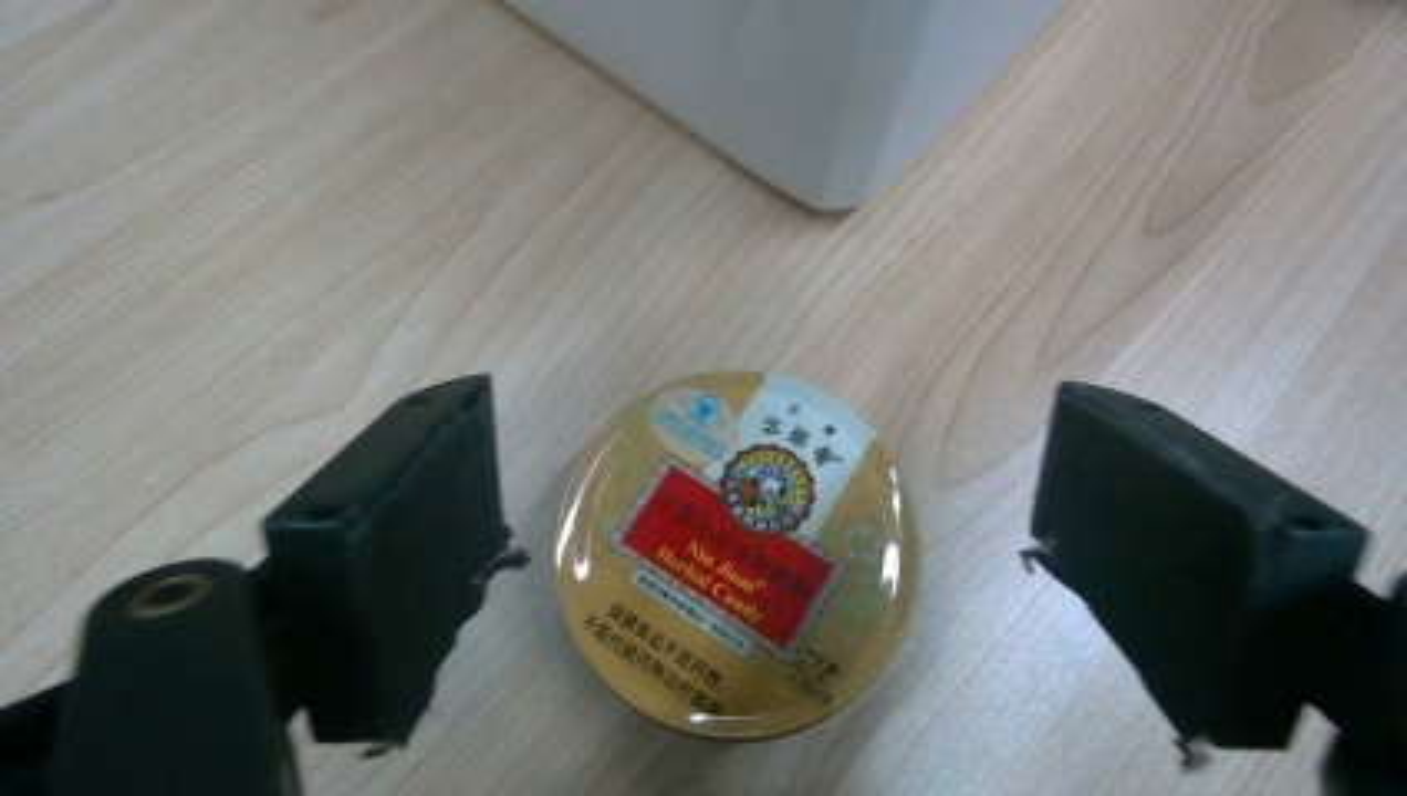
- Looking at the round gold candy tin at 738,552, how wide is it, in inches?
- 2.6 inches
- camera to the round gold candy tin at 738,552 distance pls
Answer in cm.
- 13.6 centimeters
